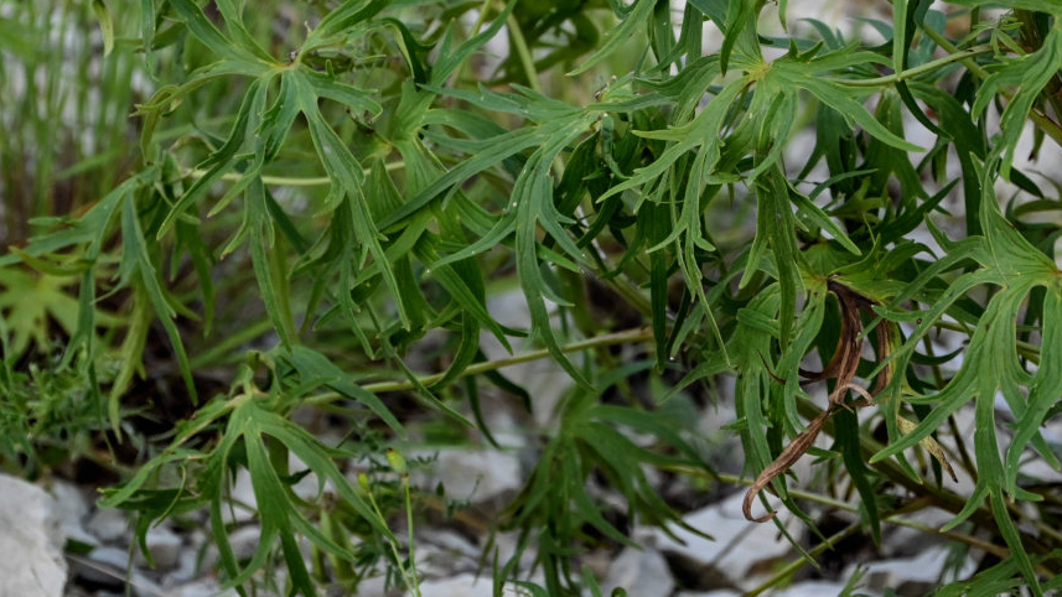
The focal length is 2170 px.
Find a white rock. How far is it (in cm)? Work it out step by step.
Position in the image: (475, 476)
Opposite edges: (421, 472), (523, 479)
Size in pixels = sqrt((523 - 421)**2 + (479 - 472)**2) = 102 px
Actual size ~ 3.9 cm
Distance = focal length * actual size / size in pixels = 2170 * 3.9 / 102 = 83.0 cm
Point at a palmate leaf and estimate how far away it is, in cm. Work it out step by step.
Position in the image: (1001, 359)
Opposite edges: (990, 181), (1027, 580)
Size in pixels = sqrt((1027 - 990)**2 + (580 - 181)**2) = 401 px
Actual size ~ 9.3 cm
Distance = focal length * actual size / size in pixels = 2170 * 9.3 / 401 = 50.3 cm
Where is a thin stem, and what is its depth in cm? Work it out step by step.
Position in the image: (519, 359)
Opposite edges: (364, 388), (654, 331)
Size in pixels = sqrt((654 - 364)**2 + (388 - 331)**2) = 296 px
Actual size ~ 8.6 cm
Distance = focal length * actual size / size in pixels = 2170 * 8.6 / 296 = 63.0 cm
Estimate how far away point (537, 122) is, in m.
0.569
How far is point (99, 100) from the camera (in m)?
0.898
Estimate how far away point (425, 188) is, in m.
0.564
